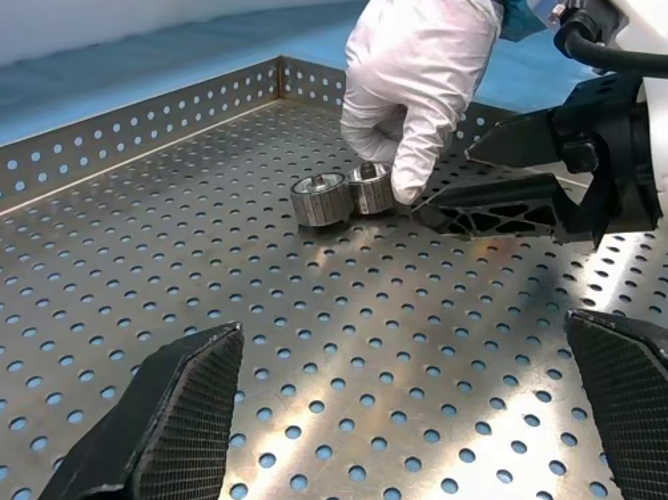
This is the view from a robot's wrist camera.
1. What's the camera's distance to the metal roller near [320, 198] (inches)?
11.8
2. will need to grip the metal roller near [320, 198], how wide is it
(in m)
0.034
